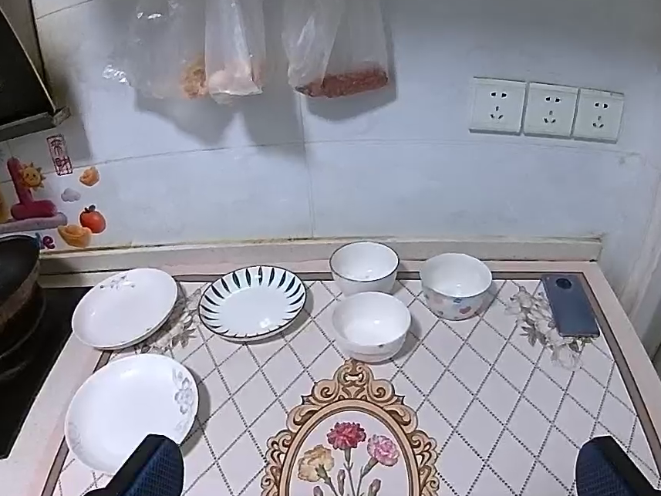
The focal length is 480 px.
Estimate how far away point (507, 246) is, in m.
0.87
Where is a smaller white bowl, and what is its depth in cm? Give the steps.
Position in the image: (371, 323)
Endpoints: (332, 327), (409, 327)
Size in the image = 409 - 332 = 77 px
True size ≈ 11.5 cm
Depth = focal length × true size / size in the image = 480 × 11.5 / 77 = 71.7 cm
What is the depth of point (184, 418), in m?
0.60
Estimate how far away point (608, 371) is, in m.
0.68
